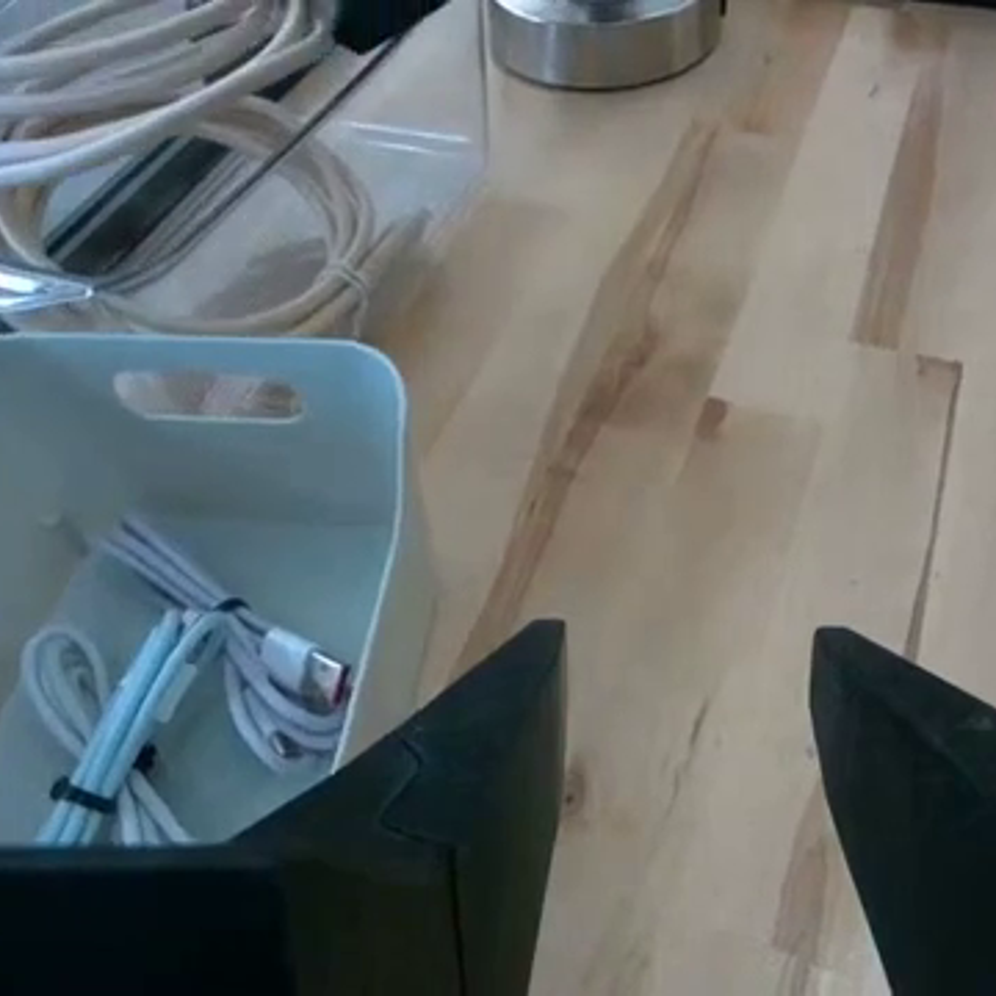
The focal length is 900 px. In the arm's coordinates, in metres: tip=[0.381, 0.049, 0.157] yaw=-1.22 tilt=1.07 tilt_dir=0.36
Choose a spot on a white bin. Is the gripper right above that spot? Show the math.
White bin: pixel (269, 474)
Where the gripper would land: (665, 975)
Error right in the picture ≈ -0.126 m
Error up in the picture ≈ 0.147 m
Picture right, in the arm's axes = (cos(yaw), sin(yaw)) = (cos(-1.22), sin(-1.22)) = (0.344, -0.939)
Picture up, in the arm's axes = (-sin(yaw), cos(yaw)) = (0.939, 0.344)
Move = error right × picture right + error up × picture up = -0.126 × (0.344, -0.939) + 0.147 × (0.939, 0.344) = (0.095, 0.169) m
Goal = tip + move = (0.381, 0.049) + (0.095, 0.169) = (0.476, 0.218) m
Length of the move = √(0.095² + 0.169²) = 0.194 m
Lined up (within 0.02 m)? 0.194 ≥ 0.02, so no
